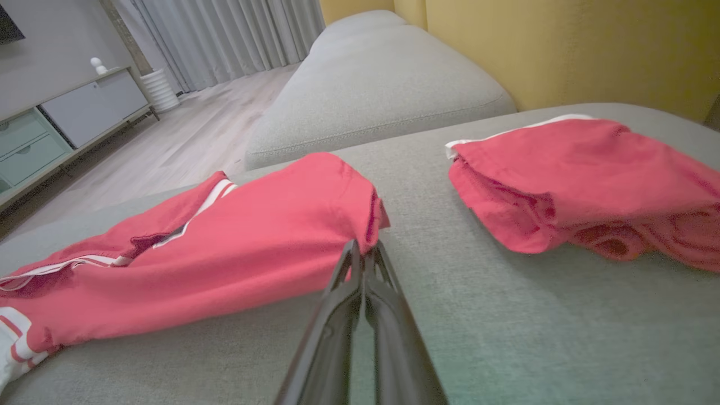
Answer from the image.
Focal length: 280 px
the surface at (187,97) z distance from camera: 306.3 cm
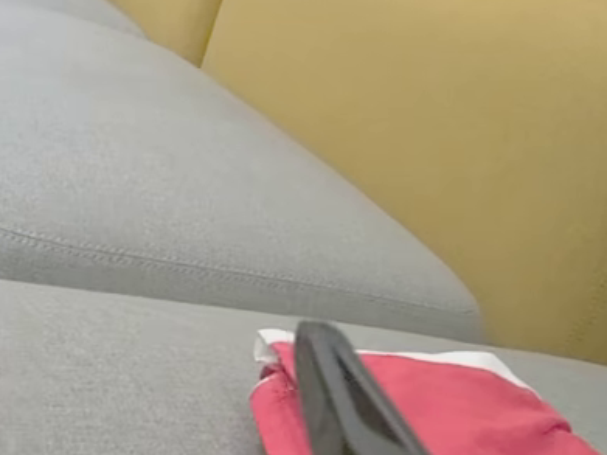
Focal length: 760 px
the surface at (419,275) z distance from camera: 79.0 cm
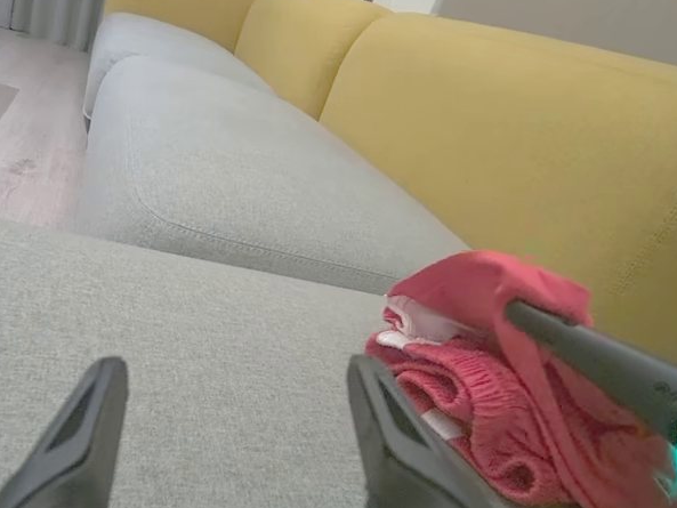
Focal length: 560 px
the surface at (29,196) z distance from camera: 122.3 cm
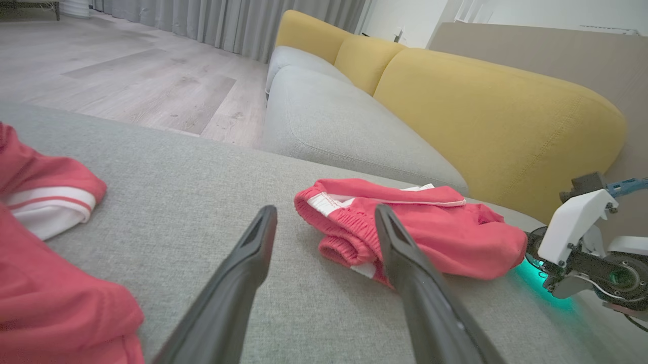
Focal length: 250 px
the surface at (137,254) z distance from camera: 15.5 cm
